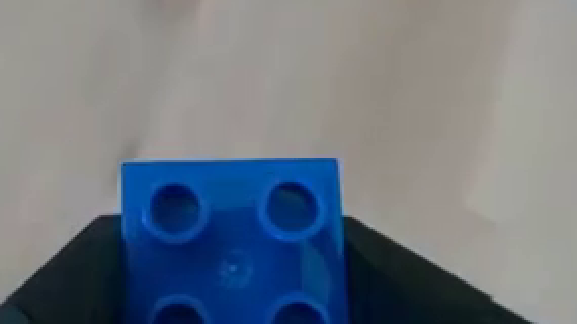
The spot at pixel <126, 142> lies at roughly 26 centimeters from the camera.
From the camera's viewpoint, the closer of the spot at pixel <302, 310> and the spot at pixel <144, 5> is the spot at pixel <302, 310>.
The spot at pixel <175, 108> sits 27 centimeters from the camera.
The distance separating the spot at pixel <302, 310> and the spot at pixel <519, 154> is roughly 25 centimeters.
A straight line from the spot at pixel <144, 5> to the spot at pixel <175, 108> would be 5 centimeters long.
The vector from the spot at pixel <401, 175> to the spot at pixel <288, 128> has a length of 5 centimeters.
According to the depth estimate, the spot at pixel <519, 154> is 33 centimeters from the camera.
